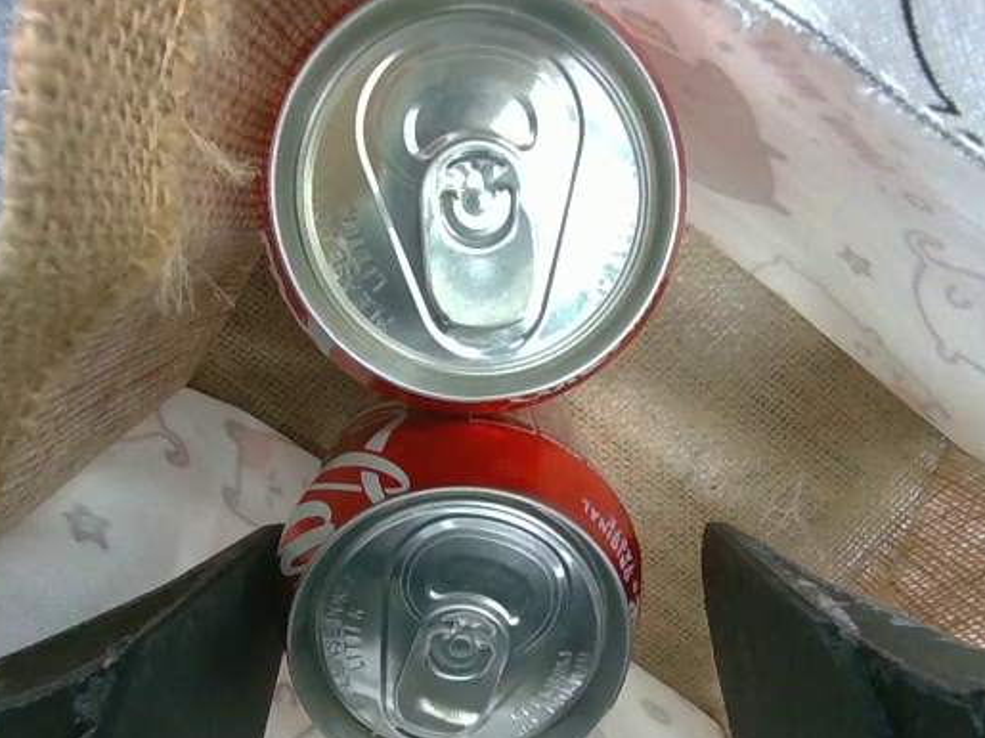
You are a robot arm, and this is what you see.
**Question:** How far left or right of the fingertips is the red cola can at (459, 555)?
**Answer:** 0.5 cm to the left

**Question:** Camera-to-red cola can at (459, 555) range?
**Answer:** 11.0 cm

